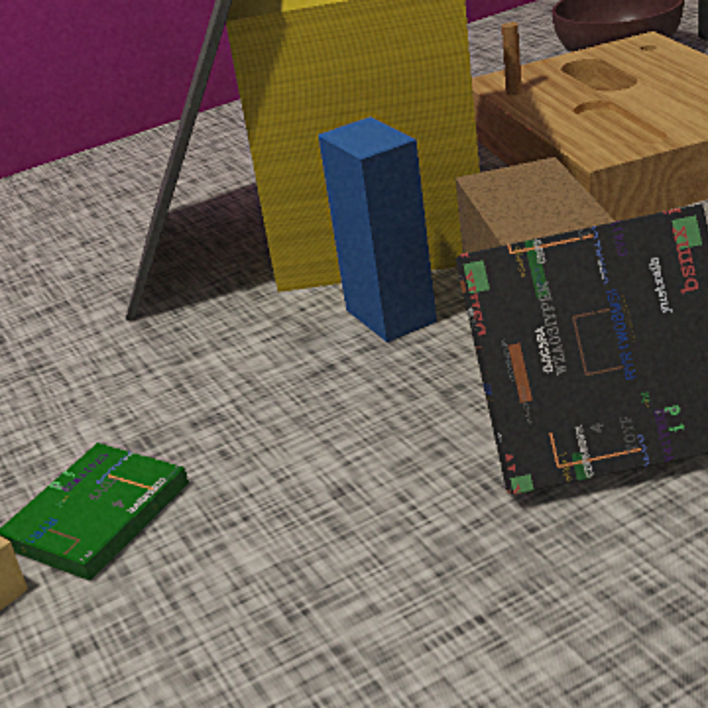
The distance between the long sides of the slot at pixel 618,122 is 23 millimeters.
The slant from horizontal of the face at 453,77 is 90°.
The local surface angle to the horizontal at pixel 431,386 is 0°.
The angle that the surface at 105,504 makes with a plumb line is 90°.
